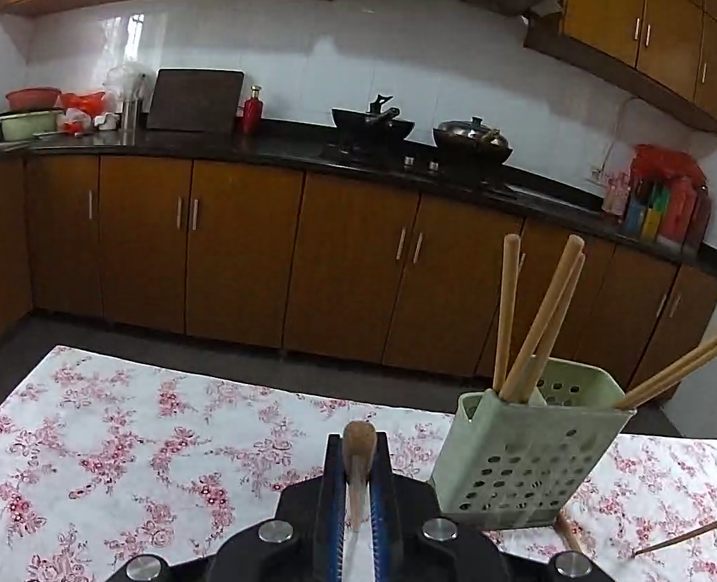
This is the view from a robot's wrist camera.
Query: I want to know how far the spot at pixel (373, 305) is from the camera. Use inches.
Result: Its depth is about 59.9 inches.
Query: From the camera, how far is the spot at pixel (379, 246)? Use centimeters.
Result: The camera is 143.6 centimeters from the spot at pixel (379, 246).
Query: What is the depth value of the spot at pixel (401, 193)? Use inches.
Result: Looks like 53.8 inches.
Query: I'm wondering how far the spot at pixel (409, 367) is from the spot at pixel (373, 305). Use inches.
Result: It's about 12.1 inches.
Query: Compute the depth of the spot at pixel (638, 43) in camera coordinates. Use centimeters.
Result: Maybe 129.3 centimeters.
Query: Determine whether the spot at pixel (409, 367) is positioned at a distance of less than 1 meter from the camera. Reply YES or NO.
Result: NO
